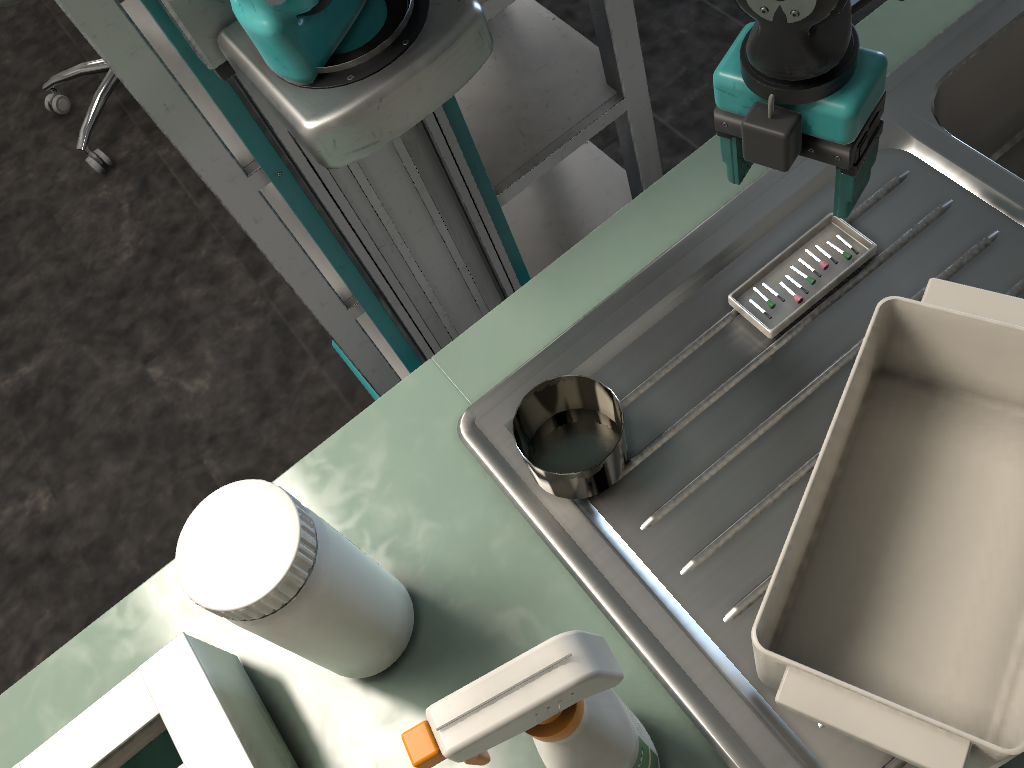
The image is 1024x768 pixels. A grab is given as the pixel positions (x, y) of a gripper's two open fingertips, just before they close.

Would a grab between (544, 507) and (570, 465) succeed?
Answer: Yes

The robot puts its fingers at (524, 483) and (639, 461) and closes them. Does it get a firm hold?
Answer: Yes

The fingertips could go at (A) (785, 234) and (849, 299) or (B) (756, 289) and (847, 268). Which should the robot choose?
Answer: A

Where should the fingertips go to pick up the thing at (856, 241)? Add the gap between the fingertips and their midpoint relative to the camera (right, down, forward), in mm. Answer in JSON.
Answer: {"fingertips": [[769, 253], [835, 305]], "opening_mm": 73, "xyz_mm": [235, -85, 774]}

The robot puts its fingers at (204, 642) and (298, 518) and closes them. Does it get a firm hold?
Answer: No

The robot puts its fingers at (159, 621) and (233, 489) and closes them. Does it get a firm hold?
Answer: No

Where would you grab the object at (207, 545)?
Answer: [[218, 623], [304, 496]]

